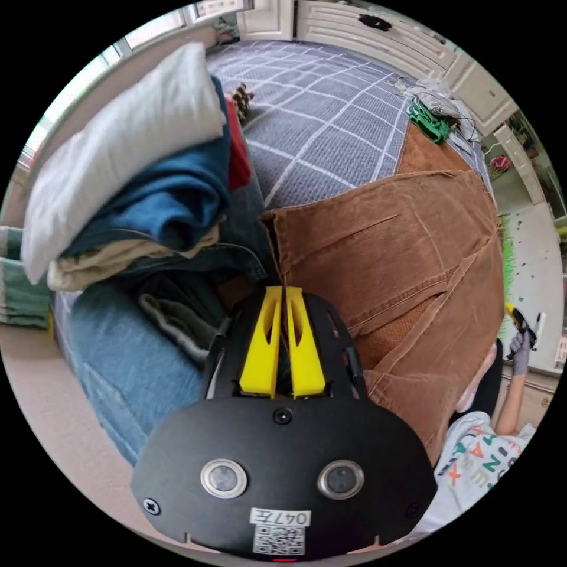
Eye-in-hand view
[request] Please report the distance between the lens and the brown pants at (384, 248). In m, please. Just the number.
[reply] 0.386
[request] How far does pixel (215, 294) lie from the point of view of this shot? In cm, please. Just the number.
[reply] 32.5
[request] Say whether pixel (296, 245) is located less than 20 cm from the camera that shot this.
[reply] Nope.
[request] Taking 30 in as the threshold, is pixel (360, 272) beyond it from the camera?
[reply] Nope.
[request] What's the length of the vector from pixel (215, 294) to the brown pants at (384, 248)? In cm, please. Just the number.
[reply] 42.6
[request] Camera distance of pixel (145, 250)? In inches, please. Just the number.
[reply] 6.1
